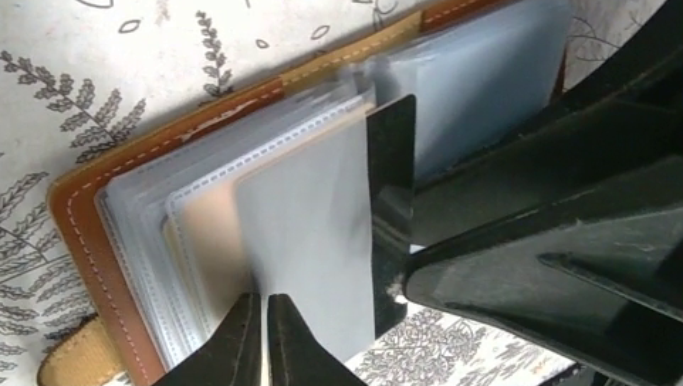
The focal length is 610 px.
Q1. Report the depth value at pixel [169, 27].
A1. 11.9cm

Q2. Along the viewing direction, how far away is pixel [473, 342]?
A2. 28.7cm

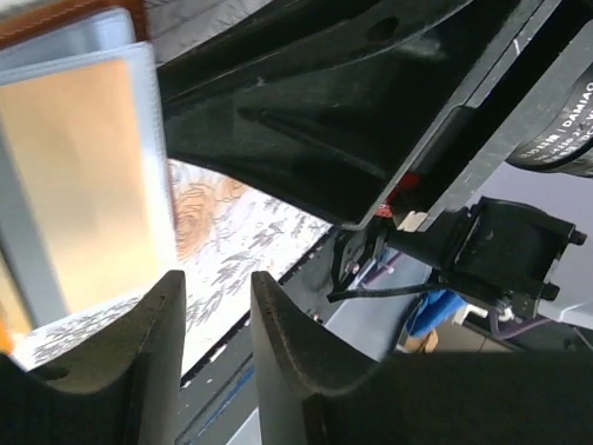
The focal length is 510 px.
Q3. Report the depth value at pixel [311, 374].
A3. 7.2cm

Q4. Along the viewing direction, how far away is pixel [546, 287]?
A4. 40.5cm

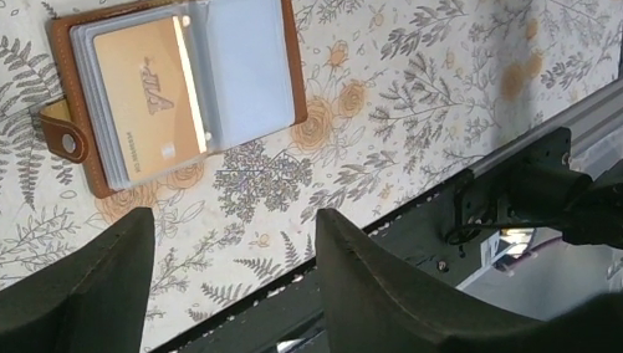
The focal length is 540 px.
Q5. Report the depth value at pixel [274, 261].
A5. 40.9cm

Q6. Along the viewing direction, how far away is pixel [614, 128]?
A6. 73.7cm

